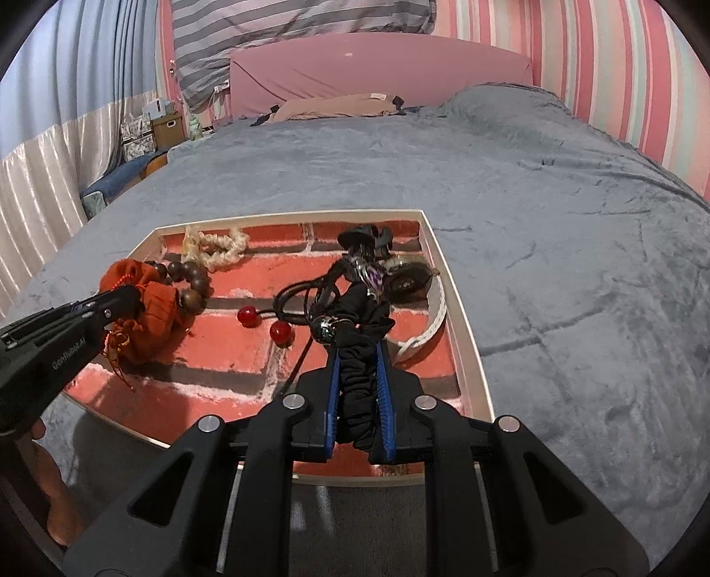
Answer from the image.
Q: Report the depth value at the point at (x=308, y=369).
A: 171 mm
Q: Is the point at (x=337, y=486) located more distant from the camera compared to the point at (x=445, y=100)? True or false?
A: false
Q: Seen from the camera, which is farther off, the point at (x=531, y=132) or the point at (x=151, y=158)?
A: the point at (x=151, y=158)
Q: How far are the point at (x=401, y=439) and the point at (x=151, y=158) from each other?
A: 2101 mm
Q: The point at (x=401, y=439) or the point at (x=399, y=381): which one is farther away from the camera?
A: the point at (x=399, y=381)
